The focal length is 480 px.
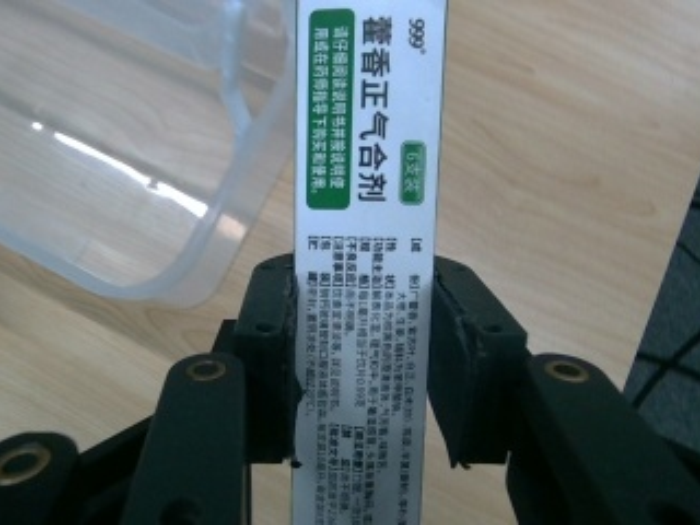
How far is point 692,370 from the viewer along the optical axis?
1.05 m

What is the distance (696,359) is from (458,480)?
1015mm

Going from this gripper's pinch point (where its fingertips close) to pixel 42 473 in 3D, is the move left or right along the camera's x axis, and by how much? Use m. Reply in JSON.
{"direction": "left", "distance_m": 0.037}

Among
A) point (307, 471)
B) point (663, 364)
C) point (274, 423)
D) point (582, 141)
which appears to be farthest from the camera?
point (663, 364)

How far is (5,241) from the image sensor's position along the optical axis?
8.17 inches

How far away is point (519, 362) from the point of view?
0.08 m

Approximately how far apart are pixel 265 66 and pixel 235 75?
0.076ft

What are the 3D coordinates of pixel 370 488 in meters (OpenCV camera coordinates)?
(0.004, 0.047, 0.098)

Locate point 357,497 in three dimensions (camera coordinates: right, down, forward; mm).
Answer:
(1, 49, 98)

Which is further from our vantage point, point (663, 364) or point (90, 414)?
point (663, 364)

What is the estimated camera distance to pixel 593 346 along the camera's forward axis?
0.32m

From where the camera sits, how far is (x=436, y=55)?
0.09 m

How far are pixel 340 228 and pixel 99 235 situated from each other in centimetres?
27.2

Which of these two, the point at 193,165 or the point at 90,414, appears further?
the point at 193,165

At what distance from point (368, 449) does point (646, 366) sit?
45.28 inches

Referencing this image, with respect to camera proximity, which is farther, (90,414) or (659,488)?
(90,414)

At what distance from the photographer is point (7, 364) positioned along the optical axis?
286 mm

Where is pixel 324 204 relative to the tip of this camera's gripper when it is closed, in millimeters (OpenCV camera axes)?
(-6, -18, -21)

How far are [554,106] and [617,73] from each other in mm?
58

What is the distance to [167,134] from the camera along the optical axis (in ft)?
1.07

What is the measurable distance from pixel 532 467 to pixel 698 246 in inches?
50.06

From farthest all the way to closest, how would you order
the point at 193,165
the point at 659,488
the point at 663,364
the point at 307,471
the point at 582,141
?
1. the point at 663,364
2. the point at 582,141
3. the point at 193,165
4. the point at 307,471
5. the point at 659,488

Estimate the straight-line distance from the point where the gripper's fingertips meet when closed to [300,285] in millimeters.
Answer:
22

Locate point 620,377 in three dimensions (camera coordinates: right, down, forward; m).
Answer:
(0.174, 0.074, 0.318)

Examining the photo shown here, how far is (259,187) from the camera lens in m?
0.32

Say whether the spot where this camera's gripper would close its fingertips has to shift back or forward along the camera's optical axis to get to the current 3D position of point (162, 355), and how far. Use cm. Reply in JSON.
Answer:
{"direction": "forward", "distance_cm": 18.3}

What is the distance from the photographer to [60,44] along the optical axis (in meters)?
0.33
